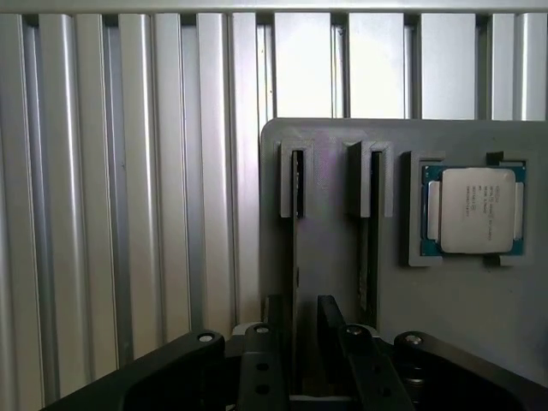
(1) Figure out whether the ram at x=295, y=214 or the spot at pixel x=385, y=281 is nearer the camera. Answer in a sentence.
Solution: Of the spot at pixel x=385, y=281 and the ram at x=295, y=214, the shallower in depth is the ram at x=295, y=214.
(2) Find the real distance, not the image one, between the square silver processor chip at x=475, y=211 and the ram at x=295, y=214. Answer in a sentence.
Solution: The square silver processor chip at x=475, y=211 and the ram at x=295, y=214 sit about 9.0 centimetres from each other.
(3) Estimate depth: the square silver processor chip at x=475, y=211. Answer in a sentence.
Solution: The estimated depth of the square silver processor chip at x=475, y=211 from the camera is 16.4 centimetres.
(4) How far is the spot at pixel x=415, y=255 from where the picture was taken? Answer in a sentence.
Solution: In this image, the depth of the spot at pixel x=415, y=255 is roughly 16.8 centimetres.
